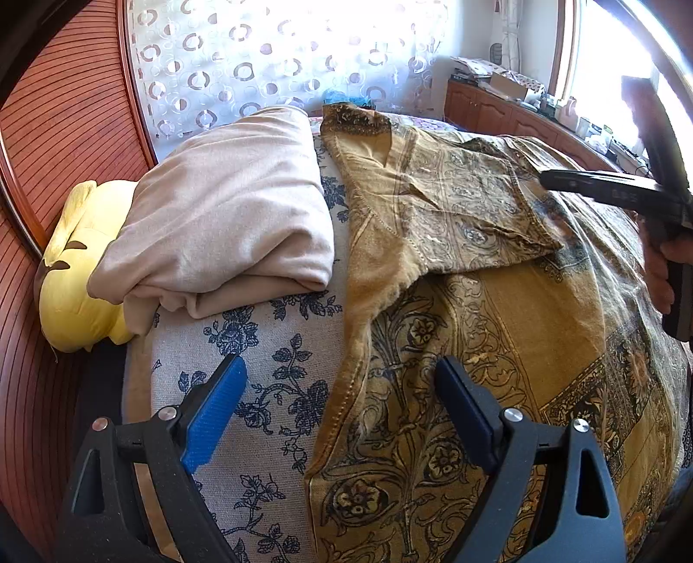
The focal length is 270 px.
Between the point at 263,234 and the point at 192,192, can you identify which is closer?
the point at 263,234

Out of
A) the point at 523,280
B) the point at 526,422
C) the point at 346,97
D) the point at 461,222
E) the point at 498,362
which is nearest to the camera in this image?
the point at 526,422

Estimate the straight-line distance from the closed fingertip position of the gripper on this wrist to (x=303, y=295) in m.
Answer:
0.039

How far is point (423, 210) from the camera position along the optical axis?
0.165 metres

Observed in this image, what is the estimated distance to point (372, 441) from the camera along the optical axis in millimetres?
95

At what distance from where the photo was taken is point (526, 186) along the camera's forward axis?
0.707 feet

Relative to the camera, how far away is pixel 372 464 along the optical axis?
9.0cm

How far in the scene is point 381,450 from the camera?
9.3 centimetres

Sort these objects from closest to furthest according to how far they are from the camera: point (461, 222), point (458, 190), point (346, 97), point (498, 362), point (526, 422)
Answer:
point (526, 422) < point (498, 362) < point (461, 222) < point (458, 190) < point (346, 97)

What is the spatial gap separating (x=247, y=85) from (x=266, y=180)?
1849 mm

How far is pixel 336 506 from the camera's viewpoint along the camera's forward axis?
3.14 inches

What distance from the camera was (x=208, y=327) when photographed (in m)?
0.127

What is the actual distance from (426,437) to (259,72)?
1.998 m

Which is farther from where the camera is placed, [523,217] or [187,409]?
[523,217]

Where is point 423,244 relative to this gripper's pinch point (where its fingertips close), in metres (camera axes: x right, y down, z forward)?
(0.046, -0.060, 0.009)

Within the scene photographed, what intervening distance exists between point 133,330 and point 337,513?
14.3 cm

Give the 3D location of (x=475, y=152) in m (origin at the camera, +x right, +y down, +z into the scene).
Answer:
(0.161, -0.165, 0.257)

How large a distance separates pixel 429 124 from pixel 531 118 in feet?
2.275

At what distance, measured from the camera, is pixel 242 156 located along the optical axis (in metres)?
0.166

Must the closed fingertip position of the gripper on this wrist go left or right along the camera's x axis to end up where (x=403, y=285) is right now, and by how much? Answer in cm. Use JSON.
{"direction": "right", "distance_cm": 2.8}

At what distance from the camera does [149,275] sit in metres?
0.113

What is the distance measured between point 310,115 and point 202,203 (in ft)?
6.290

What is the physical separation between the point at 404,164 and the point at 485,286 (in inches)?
5.21

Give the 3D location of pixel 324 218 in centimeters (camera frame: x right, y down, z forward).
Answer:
(-0.8, -4.1, 14.6)

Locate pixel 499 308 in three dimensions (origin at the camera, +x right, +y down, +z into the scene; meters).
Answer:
(0.086, 0.009, 0.127)

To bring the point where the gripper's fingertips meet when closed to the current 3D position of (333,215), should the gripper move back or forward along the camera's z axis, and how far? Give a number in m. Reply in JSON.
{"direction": "forward", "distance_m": 0.040}
